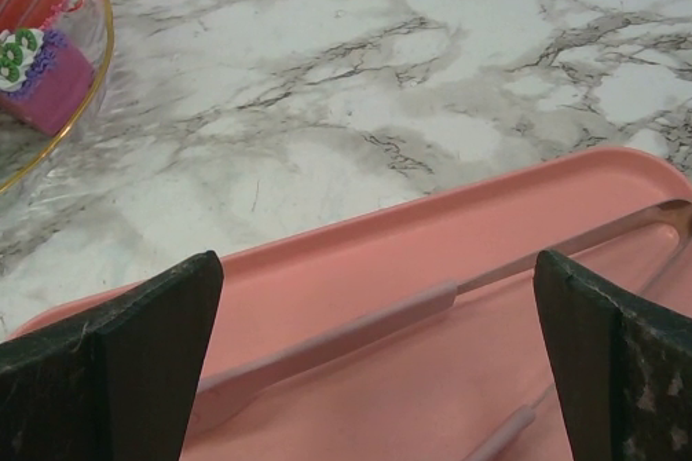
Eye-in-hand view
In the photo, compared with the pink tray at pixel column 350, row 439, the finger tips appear higher.
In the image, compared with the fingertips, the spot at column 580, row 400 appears lower.
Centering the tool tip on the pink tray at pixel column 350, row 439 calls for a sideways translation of 1 centimeter to the left.
